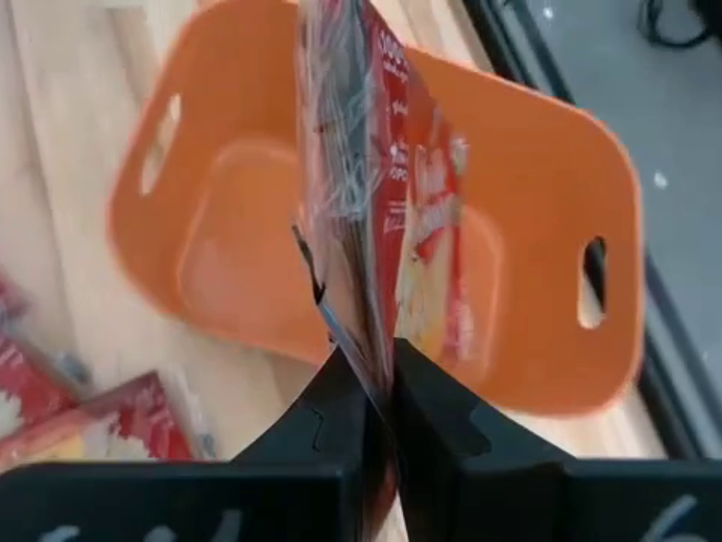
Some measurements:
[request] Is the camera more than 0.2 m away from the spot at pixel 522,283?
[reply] yes
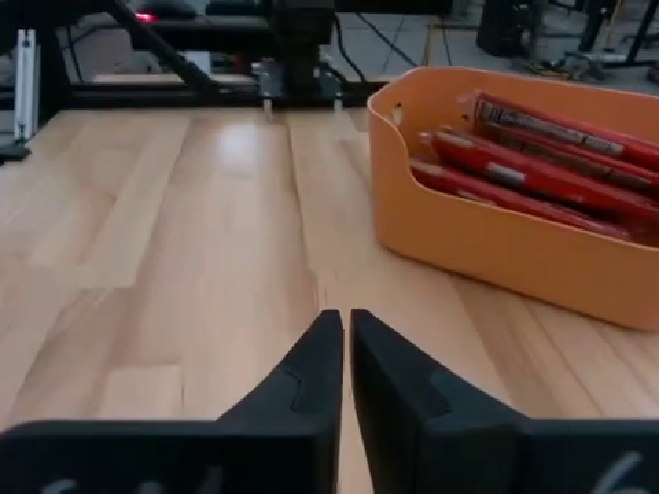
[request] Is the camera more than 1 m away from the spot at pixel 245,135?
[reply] no
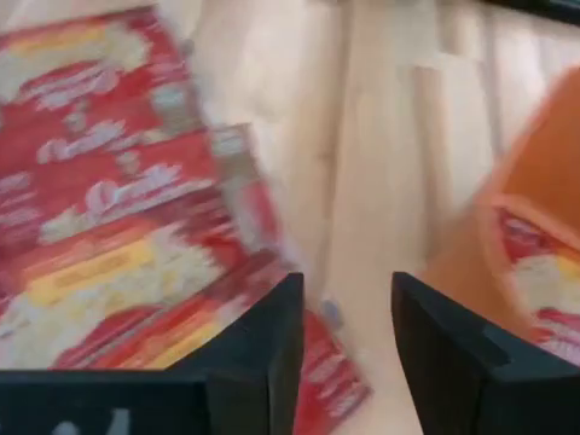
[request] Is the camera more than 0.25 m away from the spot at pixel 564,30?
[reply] yes
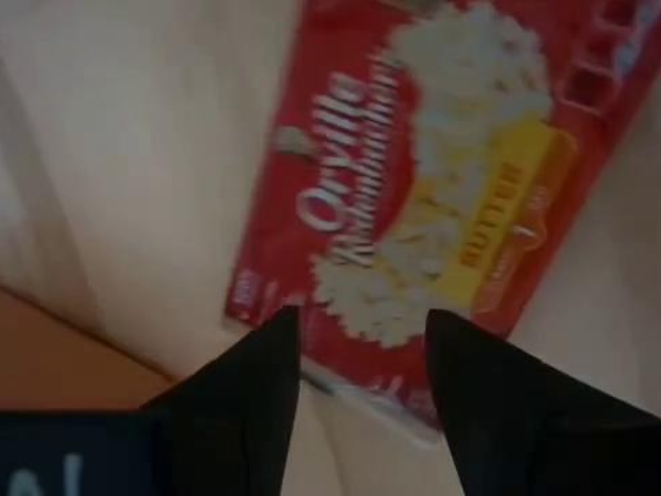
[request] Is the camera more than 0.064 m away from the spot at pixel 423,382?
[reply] yes
